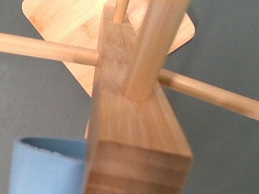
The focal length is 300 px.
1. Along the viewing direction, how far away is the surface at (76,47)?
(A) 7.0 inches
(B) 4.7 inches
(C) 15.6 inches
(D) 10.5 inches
A
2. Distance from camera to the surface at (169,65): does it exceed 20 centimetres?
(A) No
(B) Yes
B
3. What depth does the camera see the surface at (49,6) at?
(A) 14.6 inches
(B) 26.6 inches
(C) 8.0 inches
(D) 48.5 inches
A
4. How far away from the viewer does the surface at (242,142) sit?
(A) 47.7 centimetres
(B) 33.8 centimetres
A
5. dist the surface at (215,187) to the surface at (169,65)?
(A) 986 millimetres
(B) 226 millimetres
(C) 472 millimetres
B
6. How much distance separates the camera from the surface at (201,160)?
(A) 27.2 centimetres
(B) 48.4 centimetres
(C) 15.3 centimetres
B
